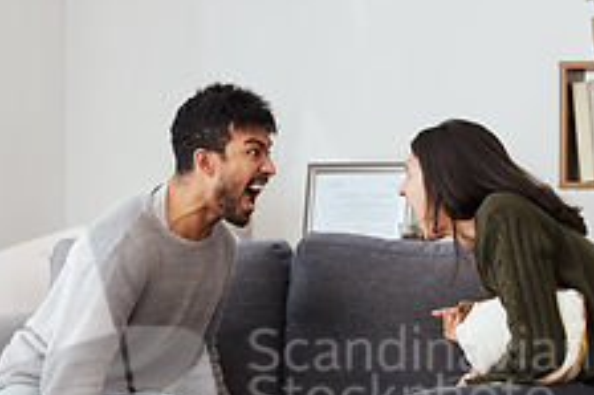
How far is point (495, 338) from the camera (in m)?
3.527
